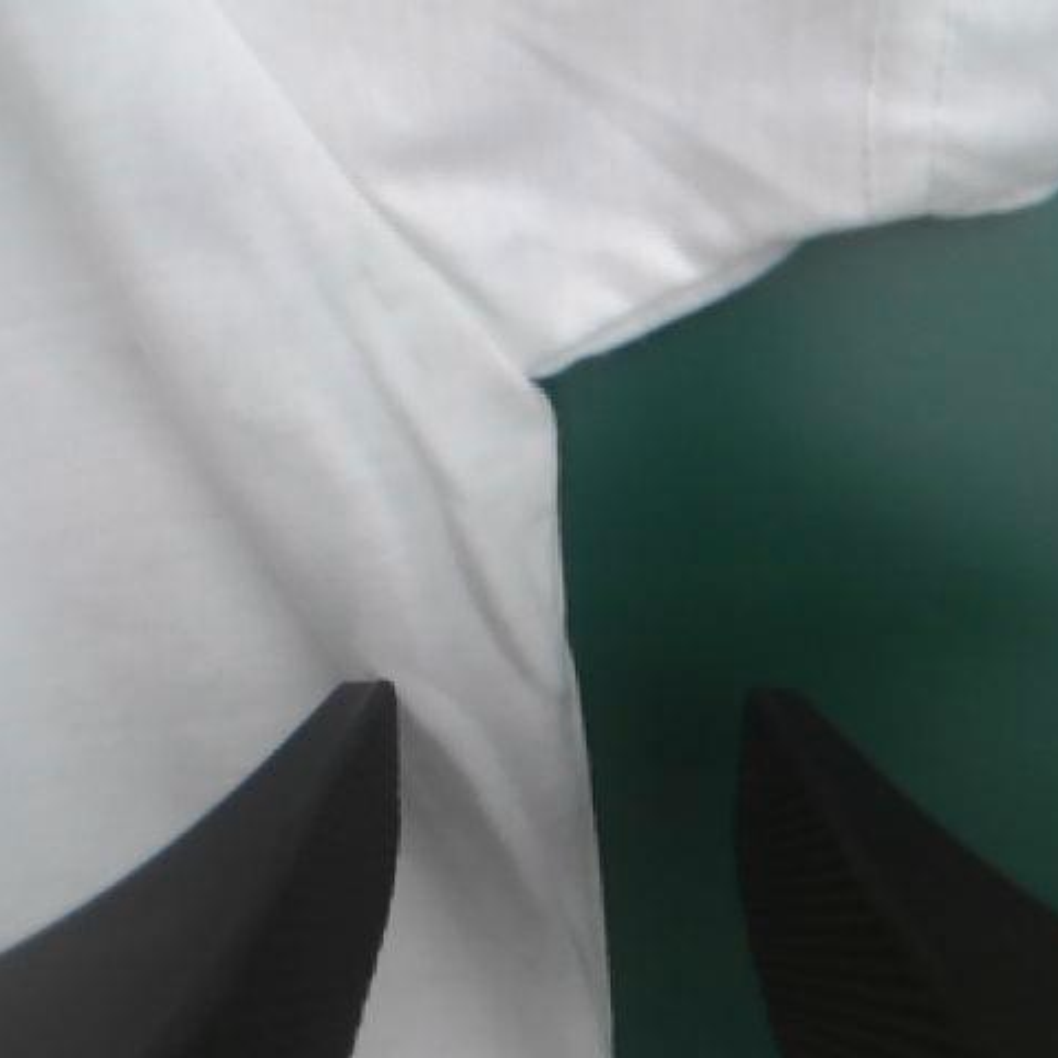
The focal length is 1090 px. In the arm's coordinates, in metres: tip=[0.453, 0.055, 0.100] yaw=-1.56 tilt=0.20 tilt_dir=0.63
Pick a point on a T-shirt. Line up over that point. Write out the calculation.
T-shirt: at (221, 281)
Going straight down, the gripper lands at: (578, 718)
Gap right in the image: about -0.039 m
Gap up in the image: about 0.052 m
Image right, in the arm's axes = (cos(yaw), sin(yaw)) = (cos(-1.56), sin(-1.56)) = (0.011, -1.000)
Image up, in the arm's axes = (-sin(yaw), cos(yaw)) = (1.000, 0.011)
Move = gap right * image right + gap up * image up = -0.039 * (0.011, -1.000) + 0.052 * (1.000, 0.011) = (0.052, 0.040) m
New position = tip + move = (0.453, 0.055) + (0.052, 0.040) = (0.505, 0.095) m
Length of the move = sqrt(0.052^2 + 0.040^2) = 0.066 m
Already lined up (within 0.02 m)? 0.066 >= 0.02, so no
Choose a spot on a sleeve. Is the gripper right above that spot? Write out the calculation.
Sleeve: at (594, 164)
Going straight down, the gripper lands at: (578, 718)
Gap right in the image: about 0.001 m
Gap up in the image: about 0.066 m
Image right, in the arm's axes = (cos(yaw), sin(yaw)) = (cos(-1.56), sin(-1.56)) = (0.011, -1.000)
Image up, in the arm's axes = (-sin(yaw), cos(yaw)) = (1.000, 0.011)
Move = gap right * image right + gap up * image up = 0.001 * (0.011, -1.000) + 0.066 * (1.000, 0.011) = (0.066, 0.000) m
New position = tip + move = (0.453, 0.055) + (0.066, 0.000) = (0.519, 0.055) m
Length of the move = sqrt(0.066^2 + 0.000^2) = 0.066 m
Lined up (within 0.02 m)? 0.066 >= 0.02, so no
